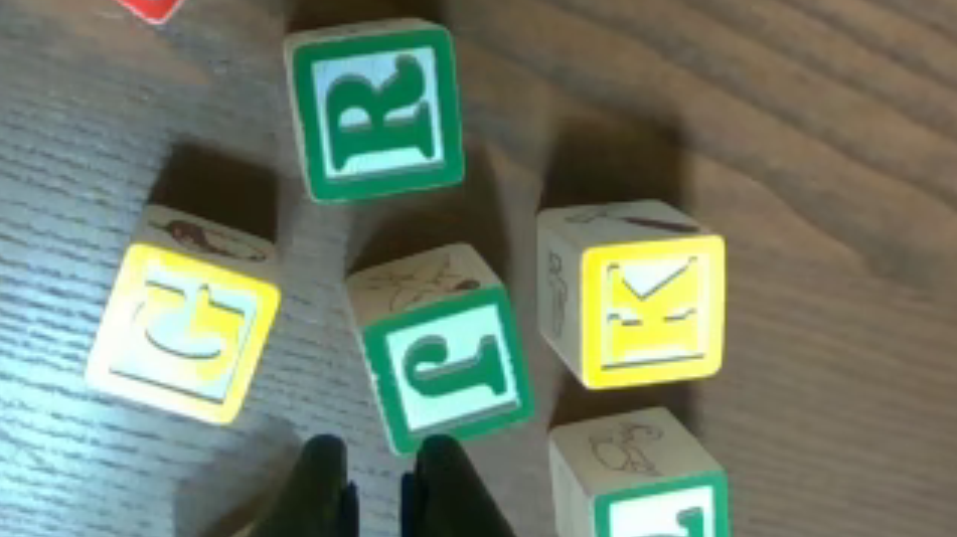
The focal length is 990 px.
To stop the green block at pixel column 375, row 73 from being pushed sideways into the yellow block at pixel column 650, row 282, which side of the green block at pixel column 375, row 73 should a stopper go on, left or right, as the camera sees it?
1: left
2: right
2

After rotating the picture a whole turn, is the green block at pixel column 375, row 73 on the left or right of the yellow block at pixel column 650, row 282?
1: right
2: left
2

